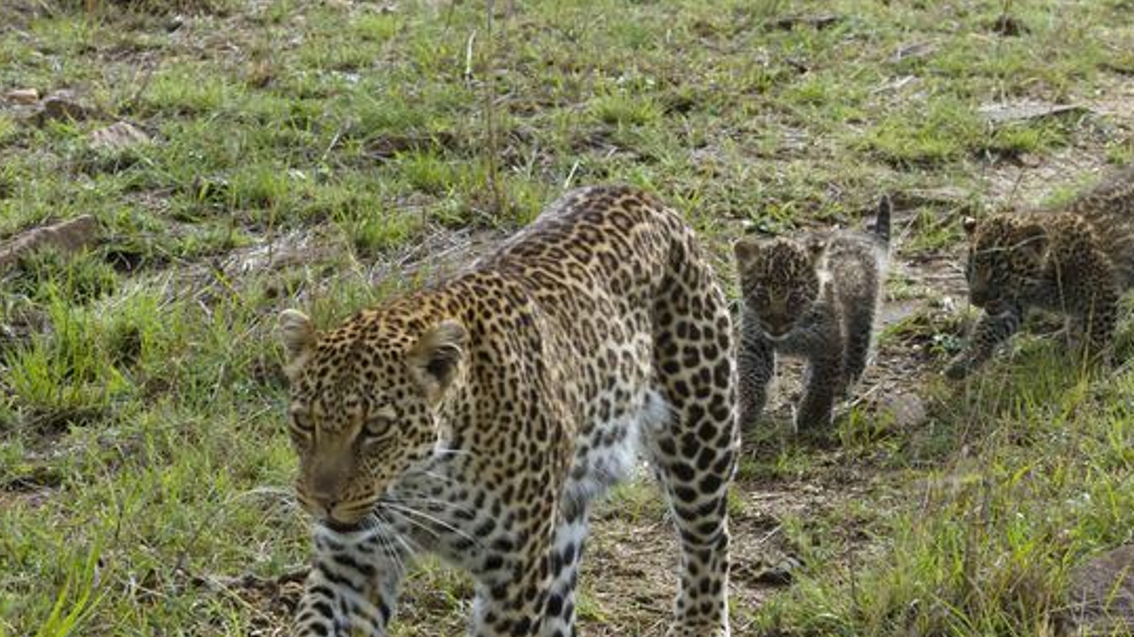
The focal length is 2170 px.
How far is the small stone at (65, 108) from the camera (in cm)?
1195.3
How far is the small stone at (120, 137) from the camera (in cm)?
1160.2
